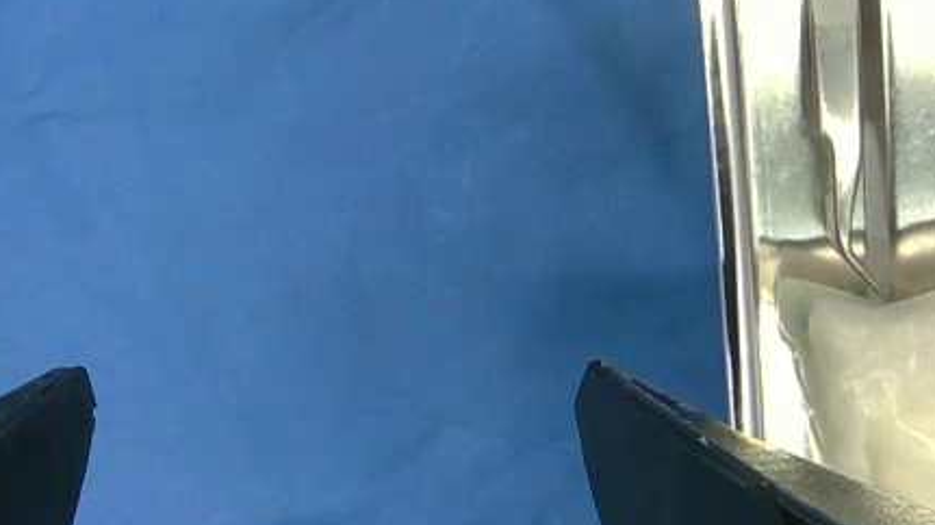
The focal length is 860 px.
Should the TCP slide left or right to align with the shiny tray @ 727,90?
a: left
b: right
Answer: b
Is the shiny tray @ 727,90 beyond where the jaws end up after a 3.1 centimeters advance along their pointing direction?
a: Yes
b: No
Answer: a
